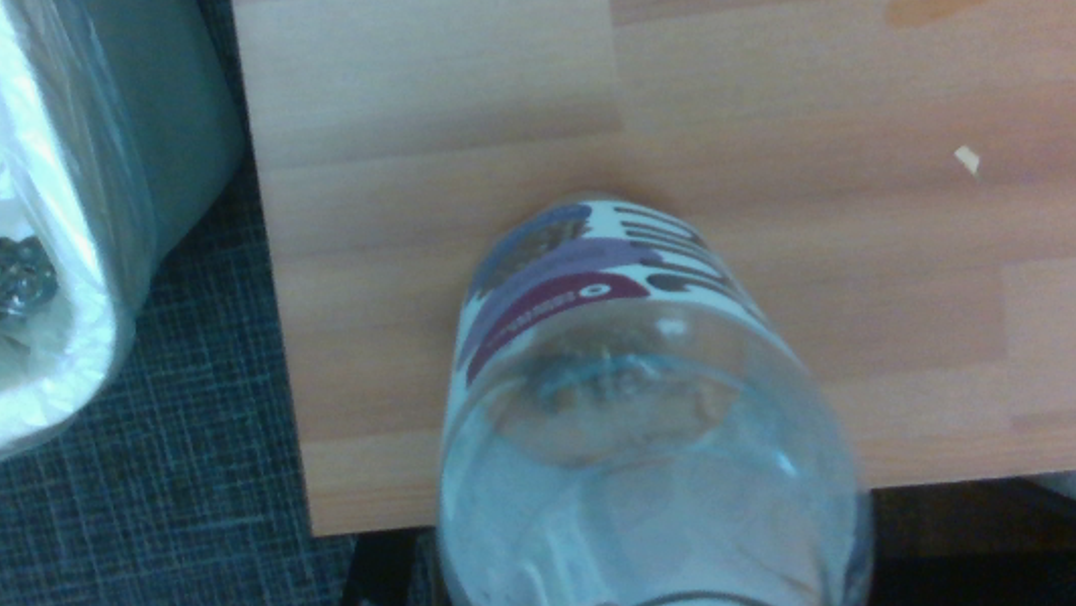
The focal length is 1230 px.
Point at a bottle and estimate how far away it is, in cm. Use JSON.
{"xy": [657, 511], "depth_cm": 16.1}
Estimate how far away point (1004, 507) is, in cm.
56.8
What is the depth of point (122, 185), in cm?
44.4
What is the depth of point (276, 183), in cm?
31.1
